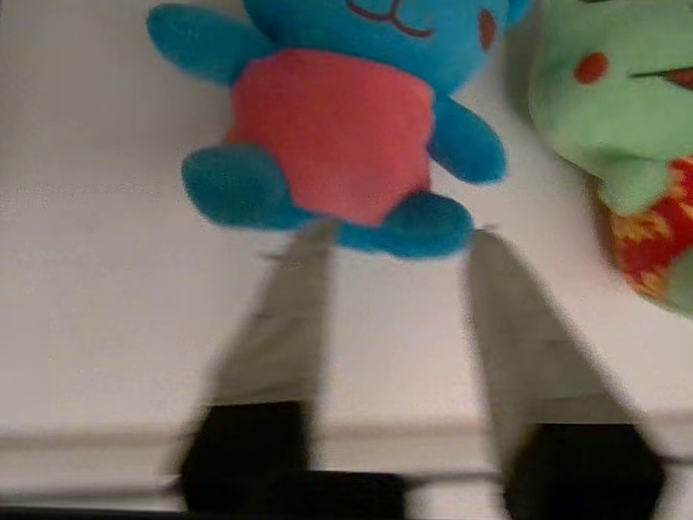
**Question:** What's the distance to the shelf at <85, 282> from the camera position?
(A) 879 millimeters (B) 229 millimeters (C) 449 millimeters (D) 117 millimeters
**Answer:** B

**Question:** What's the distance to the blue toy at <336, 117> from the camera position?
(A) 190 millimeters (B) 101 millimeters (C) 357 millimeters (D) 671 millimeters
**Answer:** A

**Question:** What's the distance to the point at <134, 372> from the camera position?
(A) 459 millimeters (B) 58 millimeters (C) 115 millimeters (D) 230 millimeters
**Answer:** D

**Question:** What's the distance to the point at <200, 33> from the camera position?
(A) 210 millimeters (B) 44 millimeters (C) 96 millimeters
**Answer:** A

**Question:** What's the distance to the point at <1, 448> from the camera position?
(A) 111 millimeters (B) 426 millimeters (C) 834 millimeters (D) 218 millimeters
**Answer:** D

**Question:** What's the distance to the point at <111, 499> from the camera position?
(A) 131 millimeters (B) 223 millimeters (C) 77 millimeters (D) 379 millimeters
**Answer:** B

